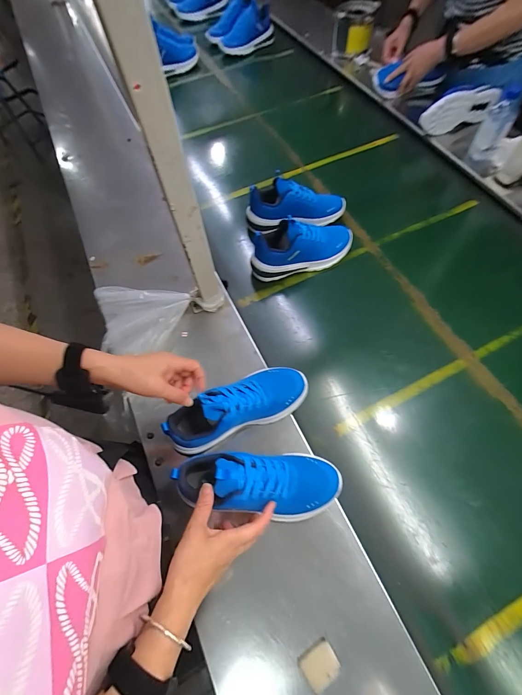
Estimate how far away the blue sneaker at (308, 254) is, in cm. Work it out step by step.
Opposite edges: (251, 256), (353, 234)
Physical size across the line of sight ≈ 24.2 cm
Size in pixels = √((353 - 251)² + (256 - 234)²) = 104 px
Focal length ≈ 300 px
Distance from the camera = focal length · physical size / size in pixels = 300 · 24.2 / 104 = 69.8 cm
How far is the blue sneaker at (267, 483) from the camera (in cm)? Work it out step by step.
Opposite edges: (171, 477), (343, 483)
Physical size across the line of sight ≈ 25.7 cm
Size in pixels = √((343 - 171)² + (483 - 477)²) = 172 px
Distance from the camera = focal length · physical size / size in pixels = 300 · 25.7 / 172 = 44.8 cm
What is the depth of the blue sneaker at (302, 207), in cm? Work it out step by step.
Opposite edges: (246, 210), (346, 202)
Physical size across the line of sight ≈ 24.9 cm
Size in pixels = √((346 - 246)² + (210 - 202)²) = 100 px
Distance from the camera = focal length · physical size / size in pixels = 300 · 24.9 / 100 = 74.7 cm
